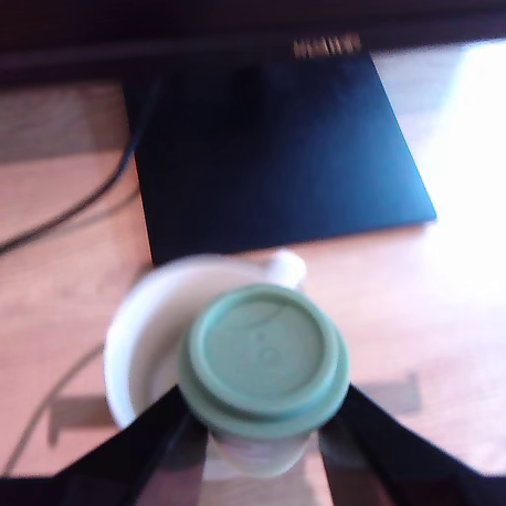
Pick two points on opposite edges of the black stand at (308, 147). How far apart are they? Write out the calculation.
Real size: about 17.9 cm
Endpoints: (138, 173), (401, 134)
Apparent size = sqrt((401 - 138)^2 + (173 - 134)^2) = 266 px
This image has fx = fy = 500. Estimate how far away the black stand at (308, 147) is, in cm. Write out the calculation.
Depth = focal length * real size / apparent size = 500 * 17.9 / 266 = 33.6 cm
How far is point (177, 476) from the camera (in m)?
0.098
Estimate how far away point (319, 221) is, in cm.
31.1
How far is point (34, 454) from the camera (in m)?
0.250
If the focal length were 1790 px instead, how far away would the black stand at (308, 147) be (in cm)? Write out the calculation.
Depth = focal length * real size / apparent size = 1790 * 17.9 / 266 = 120.5 cm
